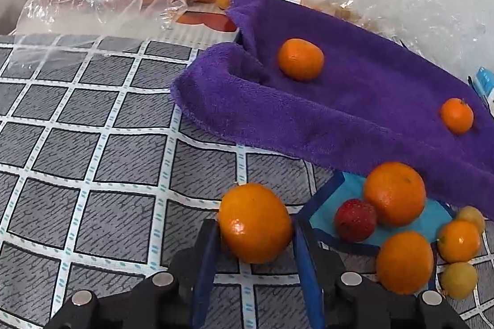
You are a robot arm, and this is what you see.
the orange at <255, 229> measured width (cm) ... 3.0
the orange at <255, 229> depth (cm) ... 10.4
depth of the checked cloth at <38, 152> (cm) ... 12.2
